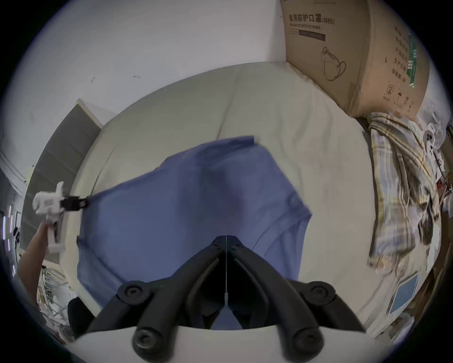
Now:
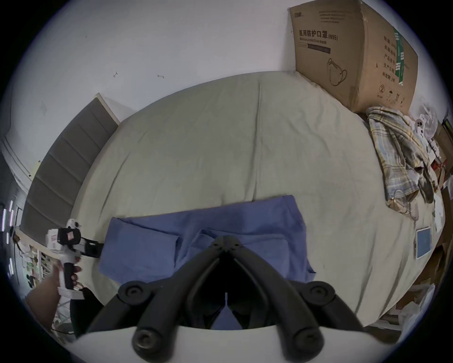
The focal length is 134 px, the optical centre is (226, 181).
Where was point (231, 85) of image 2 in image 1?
[205, 83]
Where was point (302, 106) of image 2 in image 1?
[282, 111]
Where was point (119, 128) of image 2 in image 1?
[101, 132]
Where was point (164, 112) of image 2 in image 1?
[136, 119]
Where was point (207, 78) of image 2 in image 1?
[185, 74]
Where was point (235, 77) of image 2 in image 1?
[214, 72]
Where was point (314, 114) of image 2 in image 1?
[296, 123]
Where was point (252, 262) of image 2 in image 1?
on the gripper
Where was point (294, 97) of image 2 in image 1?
[274, 97]
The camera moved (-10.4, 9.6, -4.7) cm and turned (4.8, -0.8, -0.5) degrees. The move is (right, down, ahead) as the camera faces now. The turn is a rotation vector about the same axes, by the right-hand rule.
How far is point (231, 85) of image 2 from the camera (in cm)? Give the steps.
Same point in image 1: (205, 83)
Lens distortion: too large to triangulate
Depth by eye ≈ 57.5 cm
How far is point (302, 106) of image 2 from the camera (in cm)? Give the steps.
Same point in image 1: (282, 111)
Lens distortion: too large to triangulate
Depth by eye ≈ 35.7 cm
